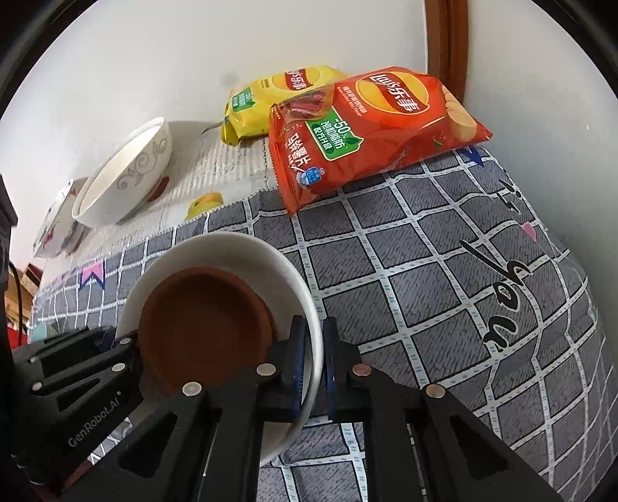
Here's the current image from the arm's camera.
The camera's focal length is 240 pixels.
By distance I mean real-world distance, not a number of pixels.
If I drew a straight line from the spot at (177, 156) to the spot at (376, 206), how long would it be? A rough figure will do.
0.31 m.
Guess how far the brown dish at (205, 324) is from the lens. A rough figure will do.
0.11 m.
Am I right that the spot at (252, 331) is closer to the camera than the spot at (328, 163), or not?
Yes.
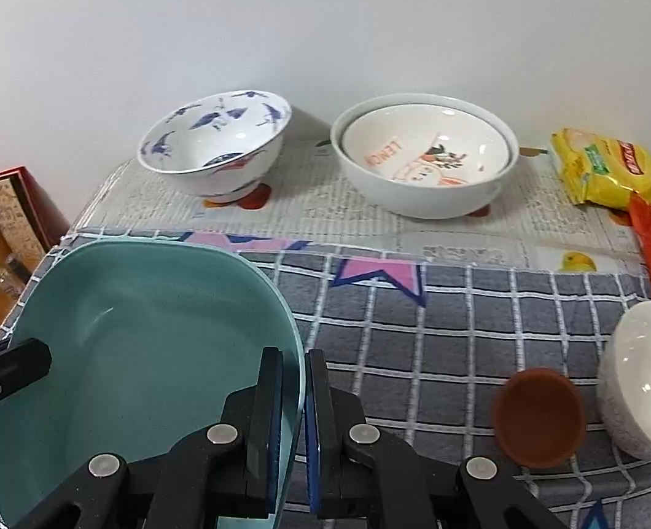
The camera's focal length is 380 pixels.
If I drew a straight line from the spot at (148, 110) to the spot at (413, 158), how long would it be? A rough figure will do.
0.38 m.
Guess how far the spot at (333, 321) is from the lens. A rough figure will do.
0.30 m.
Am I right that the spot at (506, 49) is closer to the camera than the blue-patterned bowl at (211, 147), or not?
Yes.
